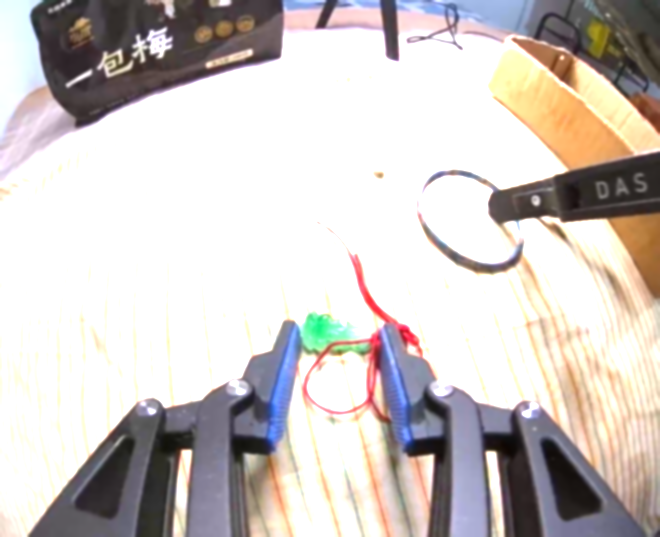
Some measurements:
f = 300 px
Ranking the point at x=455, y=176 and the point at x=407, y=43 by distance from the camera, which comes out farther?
the point at x=407, y=43
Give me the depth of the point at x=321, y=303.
5.2 inches
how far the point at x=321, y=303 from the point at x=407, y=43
13.5 inches
